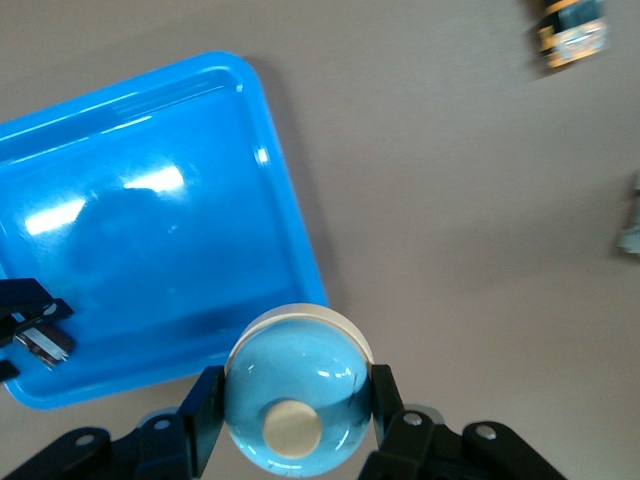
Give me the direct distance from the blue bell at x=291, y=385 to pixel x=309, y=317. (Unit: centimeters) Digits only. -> 2.9
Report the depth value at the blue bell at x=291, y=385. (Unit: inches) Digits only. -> 5.3
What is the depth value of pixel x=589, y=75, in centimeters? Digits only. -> 32.5
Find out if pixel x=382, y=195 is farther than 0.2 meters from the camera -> Yes
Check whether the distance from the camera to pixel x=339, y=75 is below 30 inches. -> Yes
